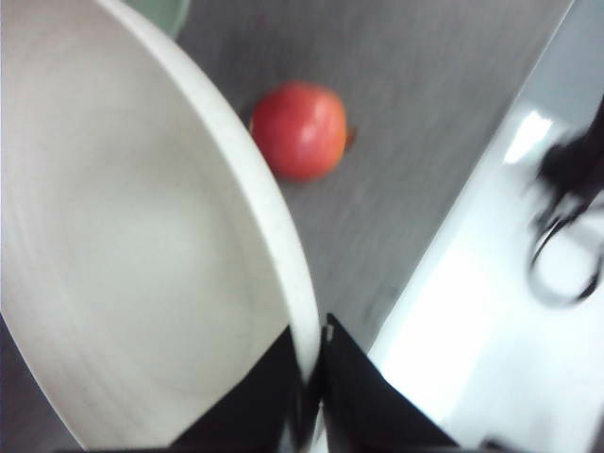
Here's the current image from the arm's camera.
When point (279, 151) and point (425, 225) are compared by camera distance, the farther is point (425, 225).
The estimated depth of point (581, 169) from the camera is 373mm.
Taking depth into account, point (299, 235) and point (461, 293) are 152mm apart.
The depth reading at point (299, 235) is 378mm.
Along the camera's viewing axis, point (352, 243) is 382mm out.
